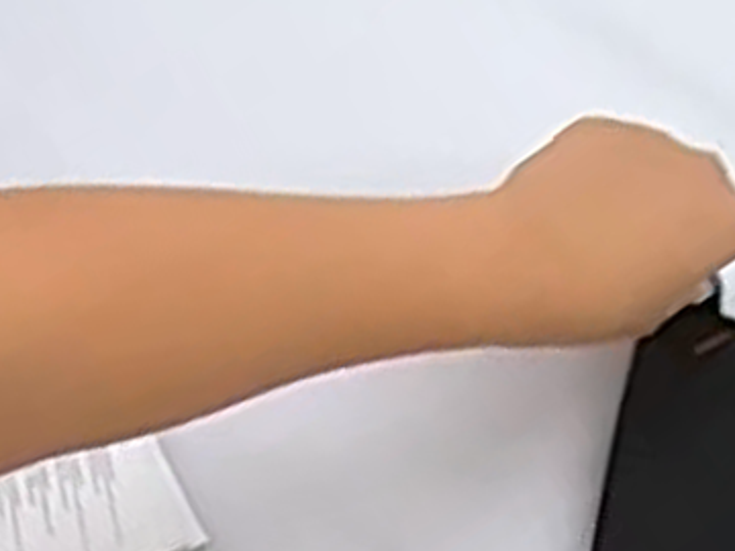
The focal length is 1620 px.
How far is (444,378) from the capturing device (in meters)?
0.608

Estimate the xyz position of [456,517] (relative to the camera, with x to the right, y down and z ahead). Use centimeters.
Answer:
(3.2, 8.9, 59.7)

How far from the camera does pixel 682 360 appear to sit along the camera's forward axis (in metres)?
0.608

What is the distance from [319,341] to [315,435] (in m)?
0.168

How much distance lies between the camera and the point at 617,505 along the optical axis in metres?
0.594

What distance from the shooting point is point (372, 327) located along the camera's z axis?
0.444m

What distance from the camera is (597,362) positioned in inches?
24.05

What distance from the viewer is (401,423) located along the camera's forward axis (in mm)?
604

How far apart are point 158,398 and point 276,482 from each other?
0.193 metres

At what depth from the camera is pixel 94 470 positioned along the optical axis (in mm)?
579

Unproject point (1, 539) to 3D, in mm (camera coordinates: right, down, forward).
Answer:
(-132, 95, 575)

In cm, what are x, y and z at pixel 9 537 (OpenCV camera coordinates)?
(-12.9, 9.5, 57.5)

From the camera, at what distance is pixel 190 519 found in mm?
580

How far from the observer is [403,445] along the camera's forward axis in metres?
0.603
